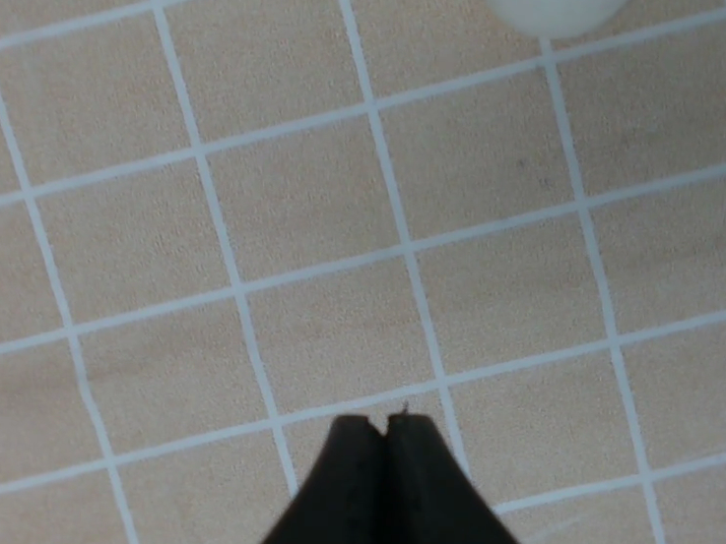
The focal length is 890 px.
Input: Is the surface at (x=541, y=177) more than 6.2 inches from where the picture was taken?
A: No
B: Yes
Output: B: Yes
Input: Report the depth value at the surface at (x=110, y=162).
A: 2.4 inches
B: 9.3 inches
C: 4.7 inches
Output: B: 9.3 inches
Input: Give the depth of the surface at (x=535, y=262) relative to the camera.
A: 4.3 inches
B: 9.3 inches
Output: B: 9.3 inches
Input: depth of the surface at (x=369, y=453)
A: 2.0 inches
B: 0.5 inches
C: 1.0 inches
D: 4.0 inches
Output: D: 4.0 inches
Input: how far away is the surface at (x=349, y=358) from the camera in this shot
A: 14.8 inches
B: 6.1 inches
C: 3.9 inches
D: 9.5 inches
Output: D: 9.5 inches
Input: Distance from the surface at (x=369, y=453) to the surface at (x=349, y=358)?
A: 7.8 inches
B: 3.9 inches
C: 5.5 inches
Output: C: 5.5 inches
